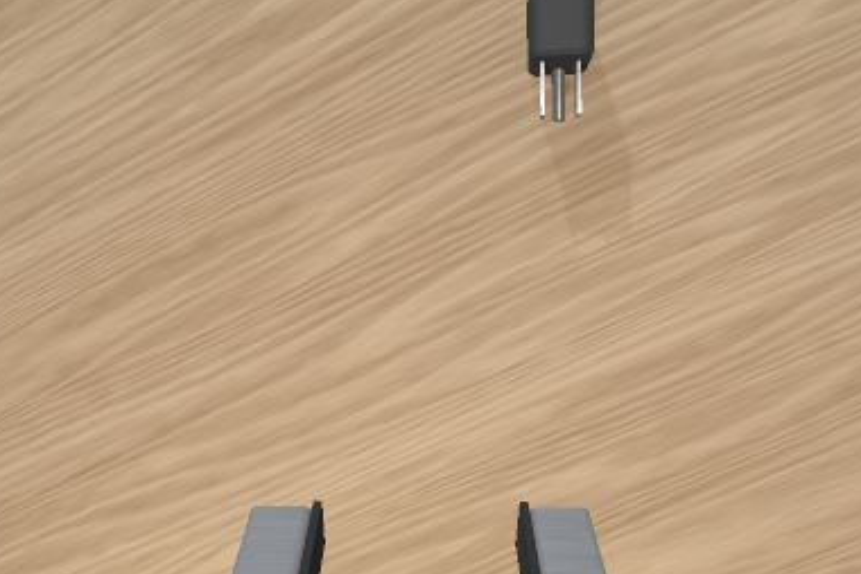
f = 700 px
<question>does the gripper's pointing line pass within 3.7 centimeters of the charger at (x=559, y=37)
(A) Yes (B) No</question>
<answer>(B)</answer>
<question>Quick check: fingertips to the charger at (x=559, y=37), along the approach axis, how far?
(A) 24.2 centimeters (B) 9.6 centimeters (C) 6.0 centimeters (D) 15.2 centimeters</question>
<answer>(D)</answer>
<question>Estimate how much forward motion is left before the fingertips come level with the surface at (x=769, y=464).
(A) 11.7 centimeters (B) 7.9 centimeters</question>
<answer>(A)</answer>
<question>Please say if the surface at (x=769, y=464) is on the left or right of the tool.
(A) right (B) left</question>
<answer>(A)</answer>
